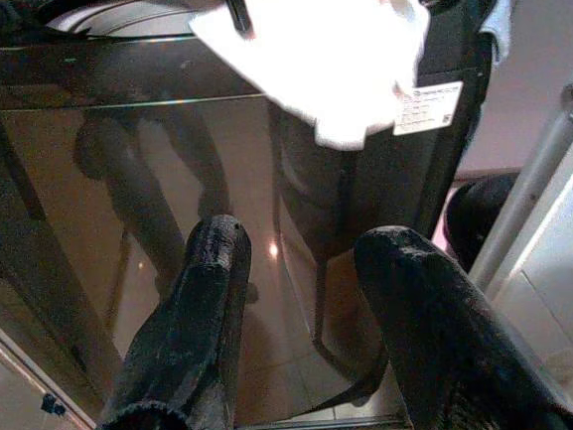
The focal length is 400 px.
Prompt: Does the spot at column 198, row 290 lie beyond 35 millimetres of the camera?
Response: Yes

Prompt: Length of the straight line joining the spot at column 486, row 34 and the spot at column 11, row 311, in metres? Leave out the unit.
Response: 0.625

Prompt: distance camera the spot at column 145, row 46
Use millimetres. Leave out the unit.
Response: 302

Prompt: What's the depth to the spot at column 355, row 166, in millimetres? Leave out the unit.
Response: 394

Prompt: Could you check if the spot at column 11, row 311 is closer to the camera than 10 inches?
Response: No

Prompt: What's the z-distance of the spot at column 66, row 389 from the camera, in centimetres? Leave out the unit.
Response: 63.0

